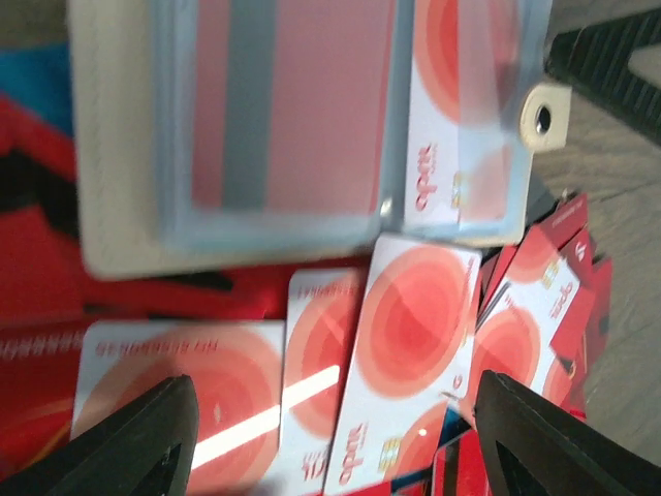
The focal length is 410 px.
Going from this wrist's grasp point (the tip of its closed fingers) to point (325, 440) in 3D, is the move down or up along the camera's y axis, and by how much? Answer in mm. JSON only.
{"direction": "down", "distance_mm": 23}

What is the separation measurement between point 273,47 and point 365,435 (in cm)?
11.7

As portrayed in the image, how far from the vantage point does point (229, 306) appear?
104 mm

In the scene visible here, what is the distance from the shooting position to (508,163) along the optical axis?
0.494 feet

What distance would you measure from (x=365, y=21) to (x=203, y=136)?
0.053m

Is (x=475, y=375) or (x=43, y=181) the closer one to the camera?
(x=43, y=181)

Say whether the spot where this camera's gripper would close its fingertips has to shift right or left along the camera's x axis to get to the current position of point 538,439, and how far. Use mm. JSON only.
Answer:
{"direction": "right", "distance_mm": 36}

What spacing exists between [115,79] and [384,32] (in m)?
0.068

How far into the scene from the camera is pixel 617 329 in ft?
0.859

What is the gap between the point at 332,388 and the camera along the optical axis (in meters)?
0.121

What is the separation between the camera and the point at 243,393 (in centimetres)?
10.5

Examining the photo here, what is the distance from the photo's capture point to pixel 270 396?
0.361ft

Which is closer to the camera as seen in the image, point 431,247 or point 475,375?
point 431,247

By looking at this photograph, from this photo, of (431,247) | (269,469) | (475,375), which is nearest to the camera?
(269,469)

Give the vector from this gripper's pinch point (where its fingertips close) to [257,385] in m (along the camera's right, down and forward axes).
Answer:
(-0.021, 0.001, 0.013)

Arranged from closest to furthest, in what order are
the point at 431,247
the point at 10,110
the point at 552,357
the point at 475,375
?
the point at 10,110, the point at 431,247, the point at 475,375, the point at 552,357

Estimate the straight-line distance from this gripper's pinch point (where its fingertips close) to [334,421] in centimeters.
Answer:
3.3

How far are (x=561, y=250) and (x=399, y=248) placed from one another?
113 millimetres

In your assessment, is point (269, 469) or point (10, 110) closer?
point (10, 110)

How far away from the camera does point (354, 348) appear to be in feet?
0.410

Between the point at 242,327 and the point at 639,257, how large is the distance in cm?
27.5

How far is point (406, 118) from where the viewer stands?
0.120 metres

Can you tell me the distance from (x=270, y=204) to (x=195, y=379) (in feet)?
0.152

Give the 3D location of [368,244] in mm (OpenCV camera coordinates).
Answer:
(10, -2, 118)

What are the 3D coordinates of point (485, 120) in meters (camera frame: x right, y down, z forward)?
(0.052, -0.045, 0.139)

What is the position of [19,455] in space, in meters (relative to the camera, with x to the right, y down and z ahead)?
(-0.063, 0.041, 0.080)

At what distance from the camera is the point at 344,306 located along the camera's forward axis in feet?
0.395
